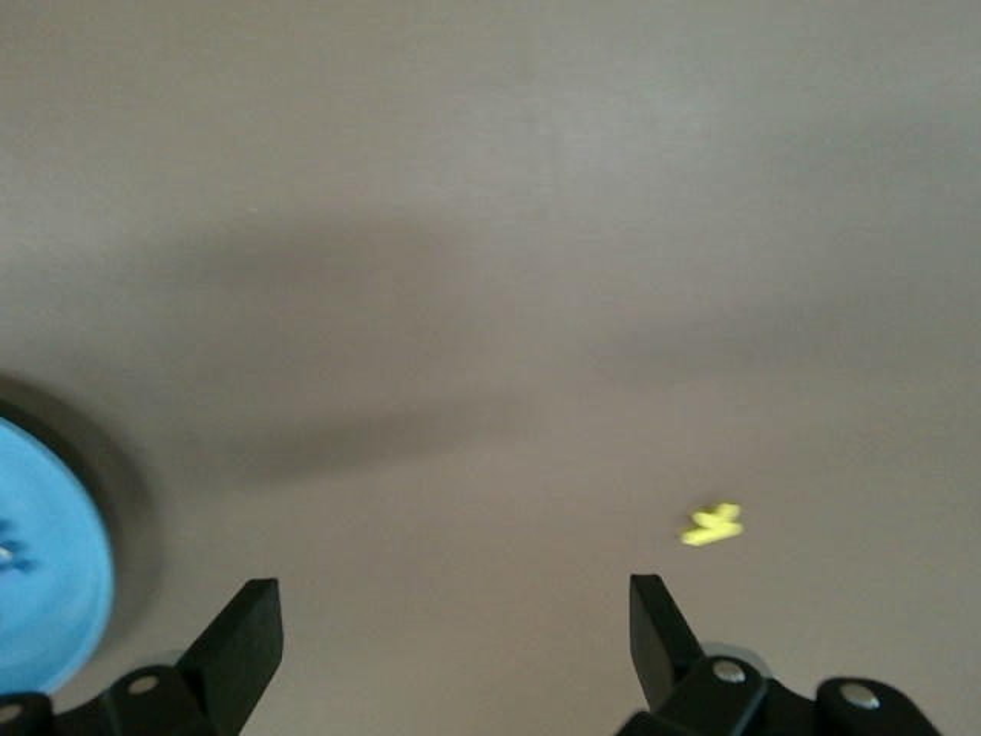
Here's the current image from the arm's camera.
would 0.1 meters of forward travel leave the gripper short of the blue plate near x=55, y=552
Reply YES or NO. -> YES
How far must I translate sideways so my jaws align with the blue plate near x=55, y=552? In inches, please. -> Left by 9.2 inches
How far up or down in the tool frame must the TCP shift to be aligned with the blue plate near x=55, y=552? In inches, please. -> Down by 2.4 inches
